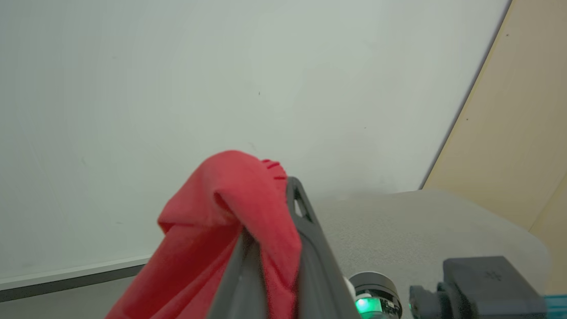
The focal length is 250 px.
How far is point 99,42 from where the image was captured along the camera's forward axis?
472mm

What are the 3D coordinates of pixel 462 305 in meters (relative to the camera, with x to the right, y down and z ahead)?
(0.073, 0.059, 0.098)

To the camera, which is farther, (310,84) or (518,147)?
(518,147)

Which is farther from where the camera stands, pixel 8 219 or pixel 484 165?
pixel 484 165

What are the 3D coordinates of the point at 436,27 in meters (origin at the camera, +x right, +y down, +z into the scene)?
(0.637, -0.547, 1.041)

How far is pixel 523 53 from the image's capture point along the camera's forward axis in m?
1.162

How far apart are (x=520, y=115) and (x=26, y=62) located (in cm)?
178.1

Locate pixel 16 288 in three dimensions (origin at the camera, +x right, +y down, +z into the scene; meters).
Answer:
(-0.639, 0.307, 0.526)

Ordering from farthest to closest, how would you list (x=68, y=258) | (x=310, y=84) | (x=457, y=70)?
(x=457, y=70), (x=310, y=84), (x=68, y=258)

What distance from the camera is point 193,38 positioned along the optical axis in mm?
568

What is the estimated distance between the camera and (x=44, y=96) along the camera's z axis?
1.476 feet

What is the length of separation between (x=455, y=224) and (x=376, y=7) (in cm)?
74.8

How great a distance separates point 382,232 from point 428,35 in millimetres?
861

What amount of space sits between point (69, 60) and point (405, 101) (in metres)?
1.170

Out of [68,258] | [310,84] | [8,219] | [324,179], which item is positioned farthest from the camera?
[324,179]

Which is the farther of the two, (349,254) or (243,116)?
(243,116)

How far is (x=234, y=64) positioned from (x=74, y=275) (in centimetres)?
69.3

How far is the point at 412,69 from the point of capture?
1.065 metres

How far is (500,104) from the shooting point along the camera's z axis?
1244 millimetres

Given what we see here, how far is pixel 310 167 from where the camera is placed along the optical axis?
0.959 m

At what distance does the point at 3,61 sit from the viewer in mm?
397

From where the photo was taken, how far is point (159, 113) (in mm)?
586

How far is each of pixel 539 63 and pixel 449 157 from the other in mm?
578
